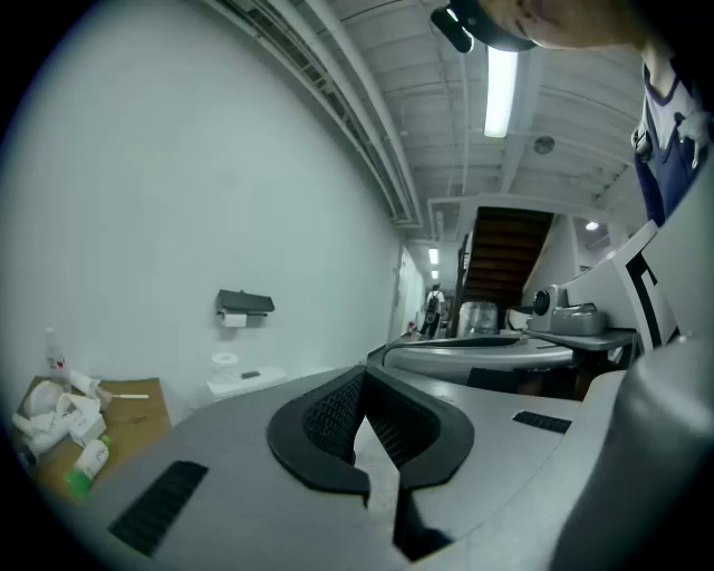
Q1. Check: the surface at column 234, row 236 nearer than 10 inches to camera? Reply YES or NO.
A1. NO.

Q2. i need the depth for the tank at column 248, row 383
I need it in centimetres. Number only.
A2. 55.7

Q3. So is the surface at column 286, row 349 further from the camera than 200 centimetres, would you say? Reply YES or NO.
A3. NO.

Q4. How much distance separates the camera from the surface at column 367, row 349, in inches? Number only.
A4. 88.9

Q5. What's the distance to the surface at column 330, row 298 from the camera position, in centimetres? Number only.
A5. 144.9

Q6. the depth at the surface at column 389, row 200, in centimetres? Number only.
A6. 206.3

